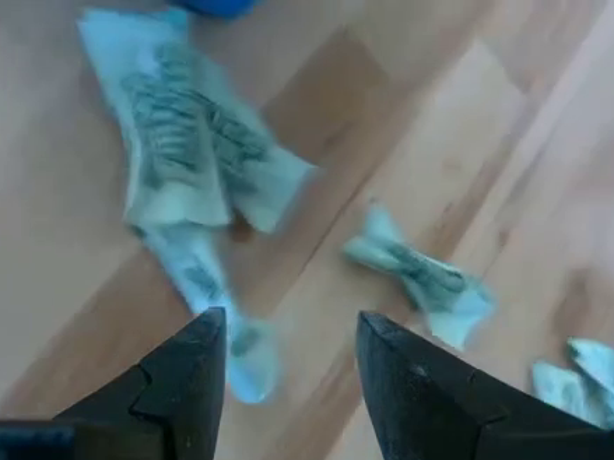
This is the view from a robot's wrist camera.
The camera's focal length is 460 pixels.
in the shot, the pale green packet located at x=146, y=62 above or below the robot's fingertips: above
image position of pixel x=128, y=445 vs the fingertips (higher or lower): lower
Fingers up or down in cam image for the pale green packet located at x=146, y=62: up
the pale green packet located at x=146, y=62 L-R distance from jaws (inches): 1.5 left
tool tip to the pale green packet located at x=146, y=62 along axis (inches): 1.1
